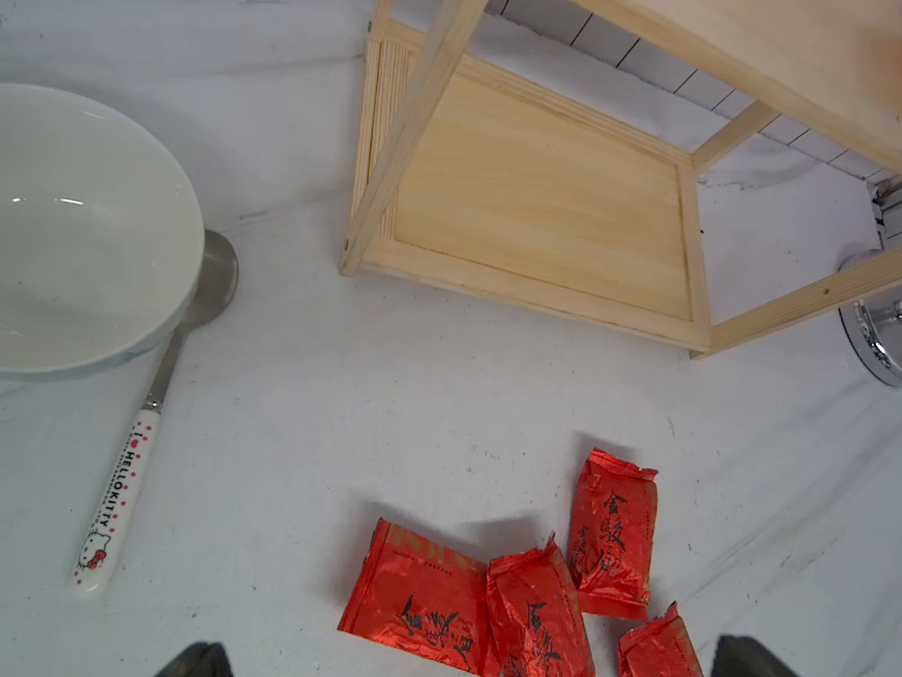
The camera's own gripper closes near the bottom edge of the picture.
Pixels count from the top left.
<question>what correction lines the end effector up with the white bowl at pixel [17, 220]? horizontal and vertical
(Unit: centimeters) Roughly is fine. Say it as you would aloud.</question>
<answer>twenty-one centimetres left, four centimetres up</answer>
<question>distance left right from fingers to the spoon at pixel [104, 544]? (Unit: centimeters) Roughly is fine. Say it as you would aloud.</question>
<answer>sixteen centimetres left</answer>
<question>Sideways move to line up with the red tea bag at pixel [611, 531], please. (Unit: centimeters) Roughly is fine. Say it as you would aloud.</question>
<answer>ten centimetres right</answer>
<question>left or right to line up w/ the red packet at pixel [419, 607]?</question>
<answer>left</answer>
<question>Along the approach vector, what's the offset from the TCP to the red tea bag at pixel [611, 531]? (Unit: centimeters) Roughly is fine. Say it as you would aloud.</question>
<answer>eighteen centimetres</answer>
